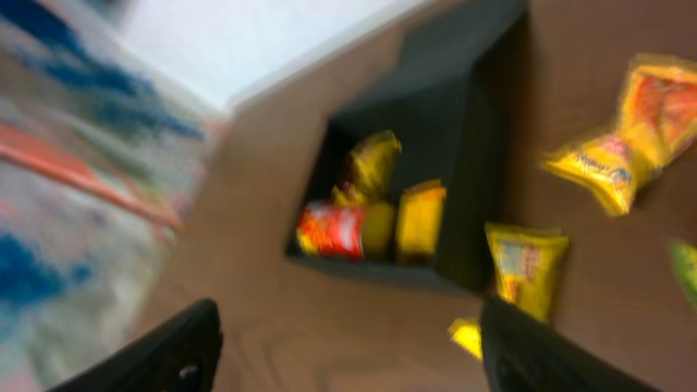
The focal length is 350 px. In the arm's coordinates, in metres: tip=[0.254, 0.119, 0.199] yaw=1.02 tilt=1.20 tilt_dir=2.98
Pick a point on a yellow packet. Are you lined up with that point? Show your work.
Yellow packet: pixel (528, 249)
Where the gripper would land if it went straight down: below the image
Gap right in the image: about 0.004 m
Gap up in the image: about 0.086 m
Image right, in the arm's axes = (cos(yaw), sin(yaw)) = (cos(1.02), sin(1.02)) = (0.523, 0.852)
Image up, in the arm's axes = (-sin(yaw), cos(yaw)) = (-0.852, 0.523)
Move = gap right * image right + gap up * image up = 0.004 * (0.523, 0.852) + 0.086 * (-0.852, 0.523) = (-0.071, 0.048) m
Goal = tip + move = (0.254, 0.119) + (-0.071, 0.048) = (0.183, 0.167) m
Length of the move = sqrt((-0.071)^2 + 0.048^2) = 0.086 m
Lined up (within 0.02 m)? 0.086 >= 0.02, so no
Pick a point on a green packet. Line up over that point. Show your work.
Green packet: pixel (683, 254)
Where the gripper would land if it went straight down: below the image
Gap right in the image: about 0.078 m
Gap up in the image: about 0.057 m
Image right, in the arm's axes = (cos(yaw), sin(yaw)) = (cos(1.02), sin(1.02)) = (0.523, 0.852)
Image up, in the arm's axes = (-sin(yaw), cos(yaw)) = (-0.852, 0.523)
Move = gap right * image right + gap up * image up = 0.078 * (0.523, 0.852) + 0.057 * (-0.852, 0.523) = (-0.008, 0.096) m
Goal = tip + move = (0.254, 0.119) + (-0.008, 0.096) = (0.246, 0.215) m
Length of the move = sqrt((-0.008)^2 + 0.096^2) = 0.096 m
Lined up to begin with (within 0.02 m)? 0.096 >= 0.02, so no
